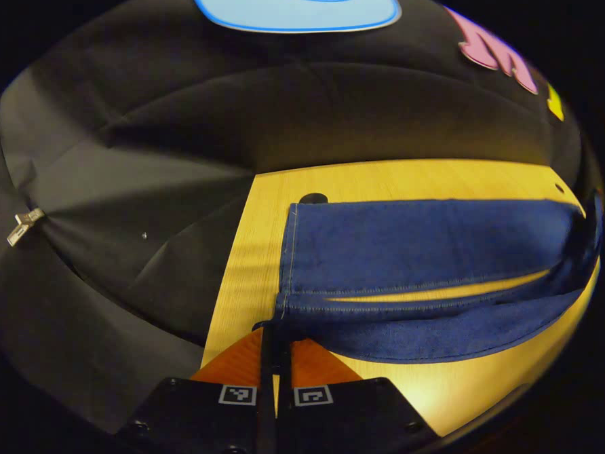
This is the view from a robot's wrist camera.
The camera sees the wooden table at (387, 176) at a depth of 44.3 centimeters.
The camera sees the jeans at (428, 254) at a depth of 27.8 centimeters.
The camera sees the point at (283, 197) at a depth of 43.9 centimeters.
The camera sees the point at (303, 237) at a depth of 34.4 centimeters.
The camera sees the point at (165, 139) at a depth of 36.5 centimeters.
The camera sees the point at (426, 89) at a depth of 27.1 centimeters.
